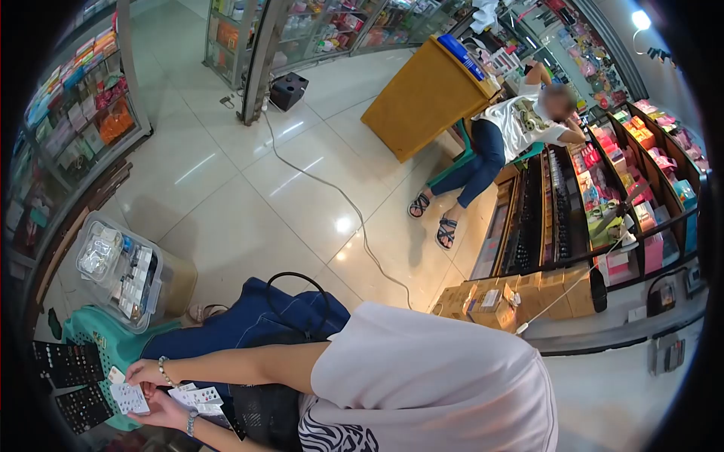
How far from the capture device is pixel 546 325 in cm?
94.3

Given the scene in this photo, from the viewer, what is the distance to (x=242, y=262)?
0.855m

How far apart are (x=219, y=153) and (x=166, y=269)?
648mm

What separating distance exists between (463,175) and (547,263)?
2.295 feet

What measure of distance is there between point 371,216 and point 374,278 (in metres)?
0.322

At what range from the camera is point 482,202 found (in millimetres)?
1826

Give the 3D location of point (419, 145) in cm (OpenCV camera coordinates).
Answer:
(35.0, -51.4, 131.8)

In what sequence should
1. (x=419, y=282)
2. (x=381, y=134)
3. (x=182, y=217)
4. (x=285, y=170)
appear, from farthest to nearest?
(x=381, y=134)
(x=419, y=282)
(x=285, y=170)
(x=182, y=217)

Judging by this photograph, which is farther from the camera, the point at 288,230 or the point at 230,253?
the point at 288,230

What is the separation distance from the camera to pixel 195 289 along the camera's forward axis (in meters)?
0.731

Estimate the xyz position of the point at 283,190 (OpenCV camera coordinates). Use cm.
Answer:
(-35.9, -17.7, 101.5)

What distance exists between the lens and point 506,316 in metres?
0.917

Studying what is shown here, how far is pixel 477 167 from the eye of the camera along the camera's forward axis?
1076 mm

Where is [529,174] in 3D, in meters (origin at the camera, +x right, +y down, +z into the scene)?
(1.656, -0.536, 1.798)

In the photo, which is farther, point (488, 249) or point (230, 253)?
point (488, 249)

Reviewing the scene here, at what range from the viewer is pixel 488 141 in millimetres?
1041

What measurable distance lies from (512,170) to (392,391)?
231.3 cm

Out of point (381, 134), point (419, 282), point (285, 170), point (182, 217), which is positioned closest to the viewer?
point (182, 217)

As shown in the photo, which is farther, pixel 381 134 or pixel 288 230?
pixel 381 134

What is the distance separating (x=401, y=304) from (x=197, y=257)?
1.009 m

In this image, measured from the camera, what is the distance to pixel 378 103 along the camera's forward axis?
1232mm

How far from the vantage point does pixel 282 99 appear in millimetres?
1056

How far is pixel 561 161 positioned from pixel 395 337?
2.645 meters
